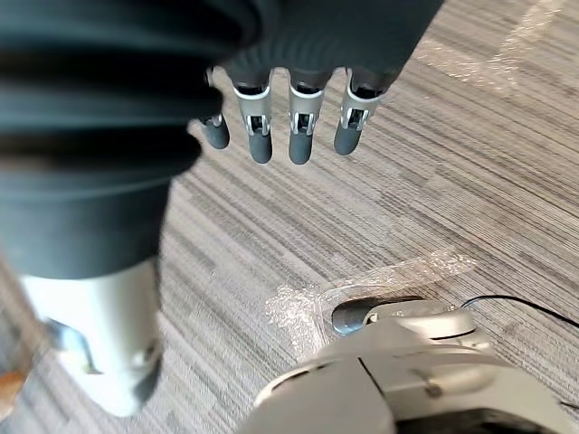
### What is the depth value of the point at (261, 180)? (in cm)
65.4

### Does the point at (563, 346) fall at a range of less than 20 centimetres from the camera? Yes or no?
No.

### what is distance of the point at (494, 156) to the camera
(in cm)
52.7

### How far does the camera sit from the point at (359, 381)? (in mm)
139

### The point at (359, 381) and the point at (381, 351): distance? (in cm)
4.7

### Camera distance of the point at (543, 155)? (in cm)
50.5

